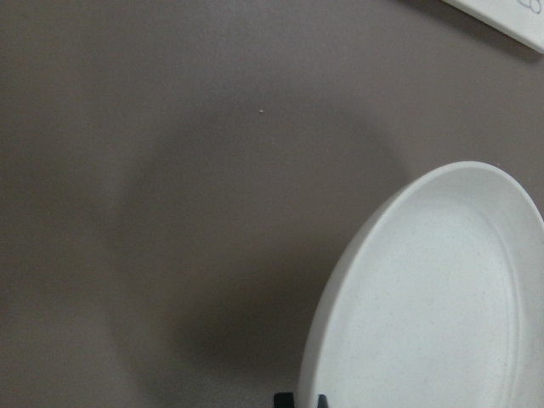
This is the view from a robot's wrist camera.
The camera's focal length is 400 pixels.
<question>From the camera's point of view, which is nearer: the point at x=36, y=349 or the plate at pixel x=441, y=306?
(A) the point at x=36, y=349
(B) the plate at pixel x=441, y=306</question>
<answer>(A)</answer>
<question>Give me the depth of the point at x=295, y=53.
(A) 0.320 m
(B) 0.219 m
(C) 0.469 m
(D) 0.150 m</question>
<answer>(B)</answer>
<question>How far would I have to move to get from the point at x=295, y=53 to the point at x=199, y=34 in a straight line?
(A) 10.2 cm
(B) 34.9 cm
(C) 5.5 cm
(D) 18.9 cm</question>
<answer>(C)</answer>
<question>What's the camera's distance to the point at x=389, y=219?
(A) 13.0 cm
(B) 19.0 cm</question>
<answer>(B)</answer>
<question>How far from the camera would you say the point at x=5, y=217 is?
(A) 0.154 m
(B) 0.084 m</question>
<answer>(A)</answer>
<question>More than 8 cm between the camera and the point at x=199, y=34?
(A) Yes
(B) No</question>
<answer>(A)</answer>
